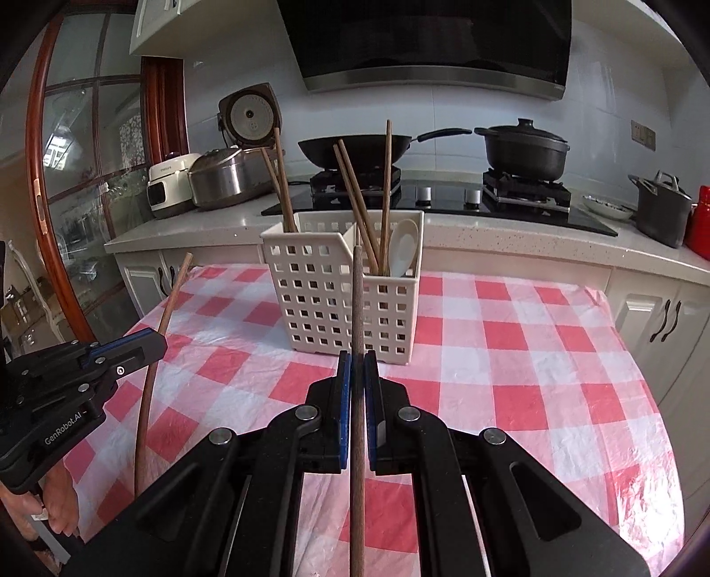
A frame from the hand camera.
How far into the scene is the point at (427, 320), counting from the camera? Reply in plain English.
The camera depth at the point at (427, 320) is 14.1 inches.
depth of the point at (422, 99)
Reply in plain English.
The estimated depth of the point at (422, 99) from the camera is 30.5 inches.
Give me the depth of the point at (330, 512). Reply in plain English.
Relative to the camera, the point at (330, 512) sits at a depth of 6.1 inches.
